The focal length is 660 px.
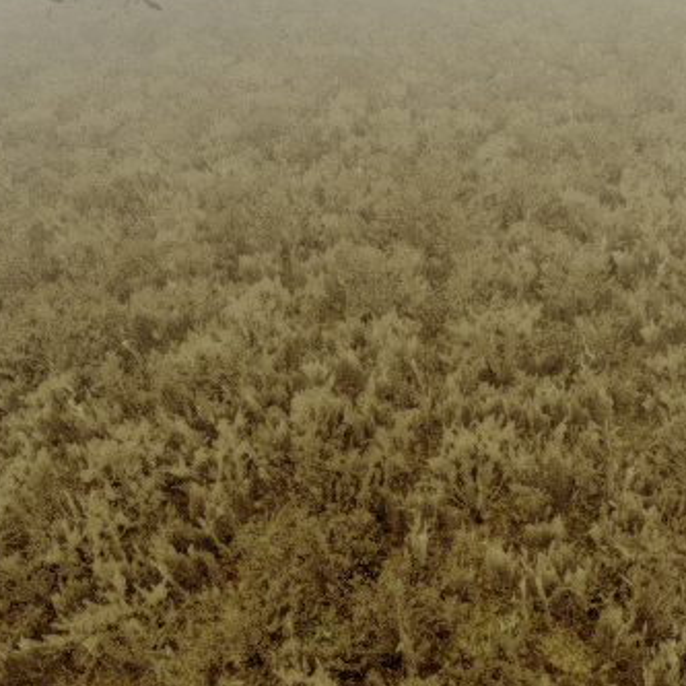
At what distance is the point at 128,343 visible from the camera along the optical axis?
5951 millimetres

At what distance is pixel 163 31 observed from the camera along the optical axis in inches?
617

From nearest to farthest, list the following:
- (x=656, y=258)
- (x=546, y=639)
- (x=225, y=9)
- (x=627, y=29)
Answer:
1. (x=546, y=639)
2. (x=656, y=258)
3. (x=627, y=29)
4. (x=225, y=9)

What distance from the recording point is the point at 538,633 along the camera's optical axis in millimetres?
3440

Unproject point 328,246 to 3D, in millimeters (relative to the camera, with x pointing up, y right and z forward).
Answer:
(961, -113, 6422)

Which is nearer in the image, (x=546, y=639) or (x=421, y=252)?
(x=546, y=639)

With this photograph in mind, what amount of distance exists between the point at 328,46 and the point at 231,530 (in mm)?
10758

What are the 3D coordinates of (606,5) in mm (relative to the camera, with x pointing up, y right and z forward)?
(6810, 5324, 12442)

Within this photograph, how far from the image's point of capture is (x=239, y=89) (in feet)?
37.3

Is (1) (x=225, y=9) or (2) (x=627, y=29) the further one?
(1) (x=225, y=9)

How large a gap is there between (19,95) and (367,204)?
10.3 meters

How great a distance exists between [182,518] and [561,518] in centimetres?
242

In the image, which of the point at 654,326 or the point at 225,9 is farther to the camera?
the point at 225,9

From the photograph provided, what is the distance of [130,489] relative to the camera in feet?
14.5

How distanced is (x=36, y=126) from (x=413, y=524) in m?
9.82

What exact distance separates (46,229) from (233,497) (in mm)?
4859

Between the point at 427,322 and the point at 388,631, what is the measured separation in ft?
9.70

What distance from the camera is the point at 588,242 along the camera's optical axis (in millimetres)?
5782

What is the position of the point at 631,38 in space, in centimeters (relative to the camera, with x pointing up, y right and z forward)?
(501, 475, 1014)

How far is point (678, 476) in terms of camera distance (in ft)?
12.5

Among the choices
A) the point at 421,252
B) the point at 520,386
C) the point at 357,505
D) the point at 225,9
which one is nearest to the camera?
the point at 357,505

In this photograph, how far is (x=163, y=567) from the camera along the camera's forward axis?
381 centimetres

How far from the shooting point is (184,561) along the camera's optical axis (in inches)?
156
